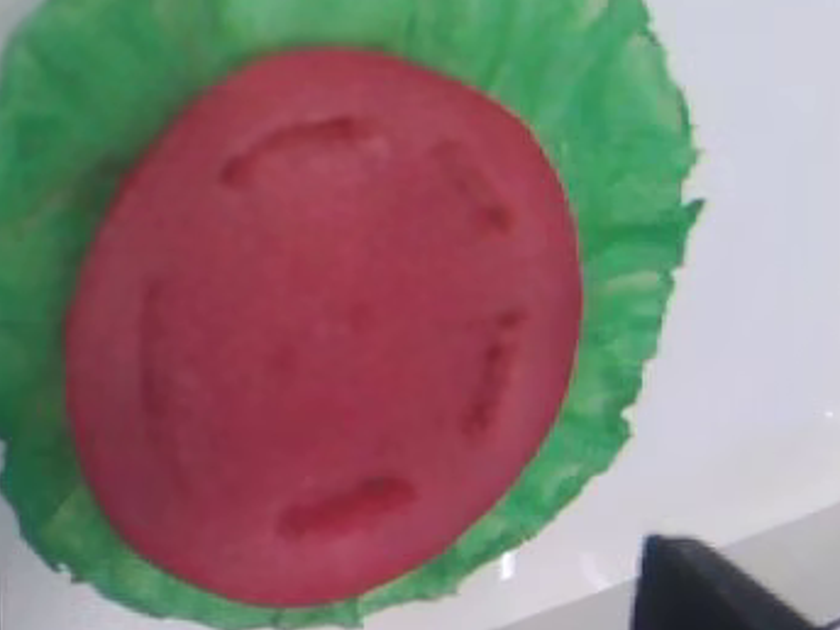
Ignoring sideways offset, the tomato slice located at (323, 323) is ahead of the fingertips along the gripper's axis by 5.9 cm.
